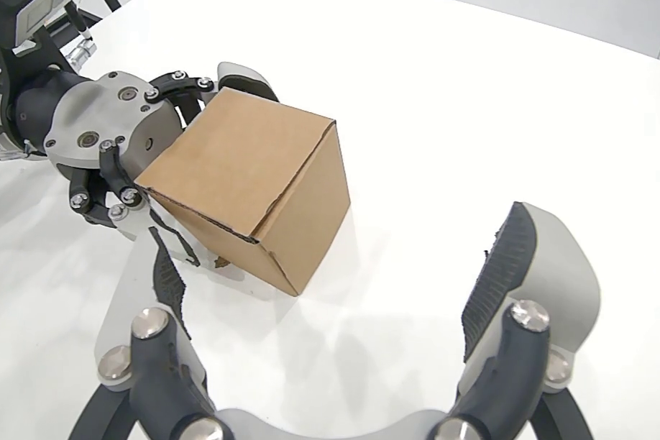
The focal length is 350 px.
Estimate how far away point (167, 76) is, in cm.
22.4
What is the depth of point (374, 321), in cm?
21.3
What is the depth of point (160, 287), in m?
0.10
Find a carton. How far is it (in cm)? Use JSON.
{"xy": [257, 182], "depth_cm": 17.4}
